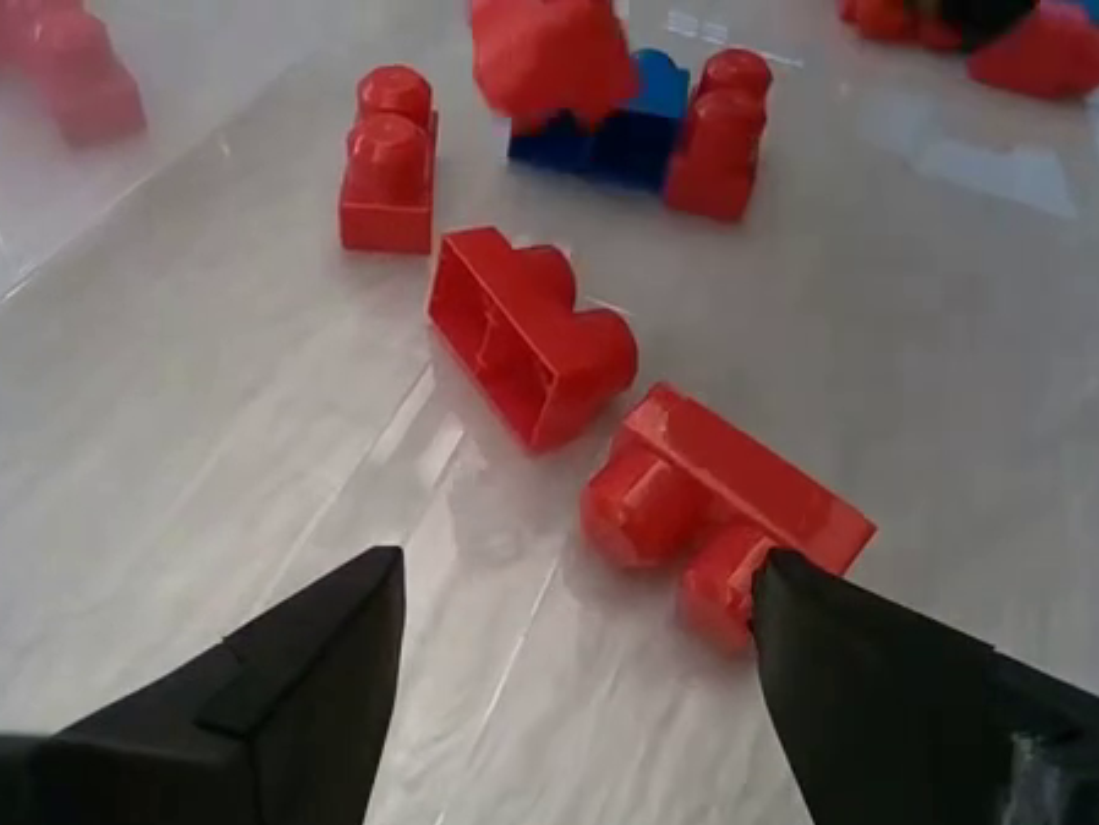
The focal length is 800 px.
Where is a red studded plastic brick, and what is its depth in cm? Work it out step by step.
Position in the image: (713, 157)
Edge pixels: (701, 213), (742, 49)
Span in the image = sqrt((742 - 701)^2 + (213 - 49)^2) = 169 px
Actual span ≈ 6.1 cm
Distance from the camera = focal length * actual span / span in the image = 800 * 6.1 / 169 = 28.9 cm
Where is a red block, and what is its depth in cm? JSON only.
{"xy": [547, 356], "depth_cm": 20.8}
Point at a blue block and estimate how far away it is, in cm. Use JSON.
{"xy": [615, 155], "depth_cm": 30.6}
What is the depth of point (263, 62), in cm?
34.9
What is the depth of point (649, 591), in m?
0.207
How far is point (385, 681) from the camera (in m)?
0.096
